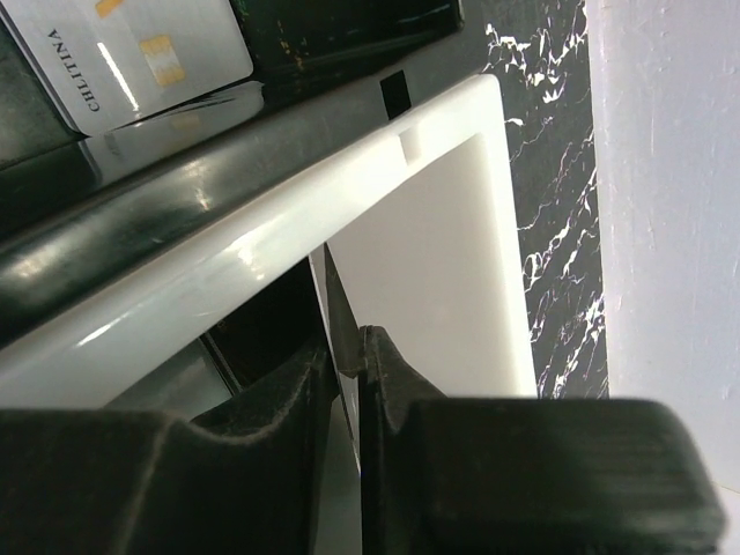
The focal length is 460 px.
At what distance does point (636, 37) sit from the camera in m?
0.34

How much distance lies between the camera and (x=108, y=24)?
10.7 cm

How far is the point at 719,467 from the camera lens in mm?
537

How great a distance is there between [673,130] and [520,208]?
174 millimetres

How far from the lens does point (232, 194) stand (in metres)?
0.06

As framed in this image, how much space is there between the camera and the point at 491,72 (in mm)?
245

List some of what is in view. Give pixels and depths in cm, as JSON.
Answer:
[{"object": "three-compartment tray", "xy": [382, 162], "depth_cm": 8.0}]

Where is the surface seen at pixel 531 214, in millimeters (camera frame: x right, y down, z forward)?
(109, -46, 309)

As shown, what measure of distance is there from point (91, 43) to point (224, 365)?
93mm

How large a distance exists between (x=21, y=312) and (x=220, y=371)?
0.10 meters

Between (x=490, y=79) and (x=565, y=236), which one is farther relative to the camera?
(x=565, y=236)

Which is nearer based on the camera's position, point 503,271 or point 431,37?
point 431,37

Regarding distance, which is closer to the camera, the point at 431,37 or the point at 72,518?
the point at 72,518

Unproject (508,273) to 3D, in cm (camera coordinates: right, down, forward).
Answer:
(3.7, -0.2, 12.3)

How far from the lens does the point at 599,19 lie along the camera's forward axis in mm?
339

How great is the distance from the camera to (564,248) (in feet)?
1.19

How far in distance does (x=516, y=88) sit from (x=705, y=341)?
0.36 metres

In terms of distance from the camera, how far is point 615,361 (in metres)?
0.54
